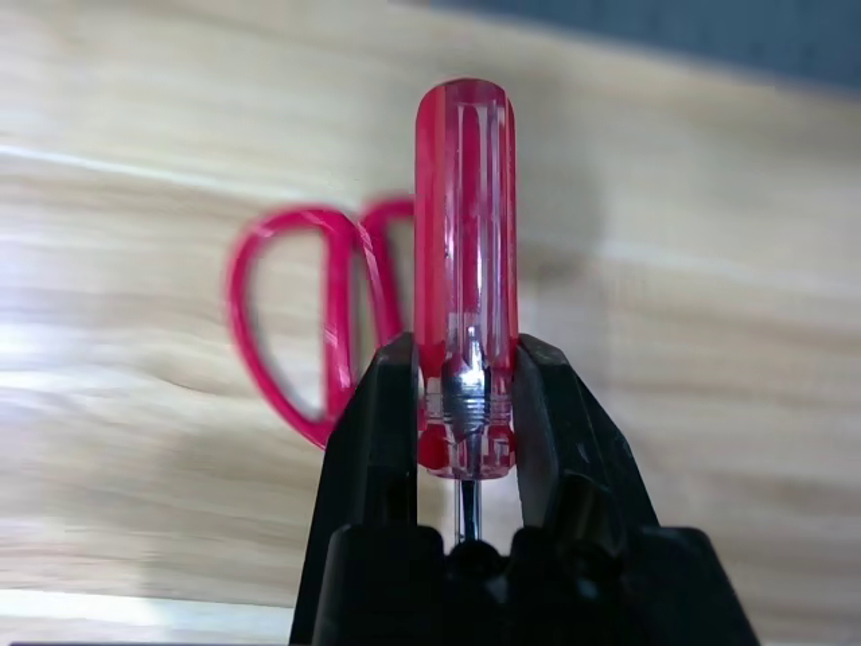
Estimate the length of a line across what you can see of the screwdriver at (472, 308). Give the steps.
True size ≈ 2.4 cm
Endpoints: (415, 308), (517, 308)
Apparent size = 517 − 415 = 102 px
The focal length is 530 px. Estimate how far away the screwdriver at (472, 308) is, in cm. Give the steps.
Distance = focal length × true size / apparent size = 530 × 2.4 / 102 = 12.5 cm
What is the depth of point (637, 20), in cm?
21.9
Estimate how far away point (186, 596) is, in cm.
15.8
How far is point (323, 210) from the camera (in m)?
0.186
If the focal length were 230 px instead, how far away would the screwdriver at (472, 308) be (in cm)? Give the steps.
Distance = focal length × true size / apparent size = 230 × 2.4 / 102 = 5.4 cm
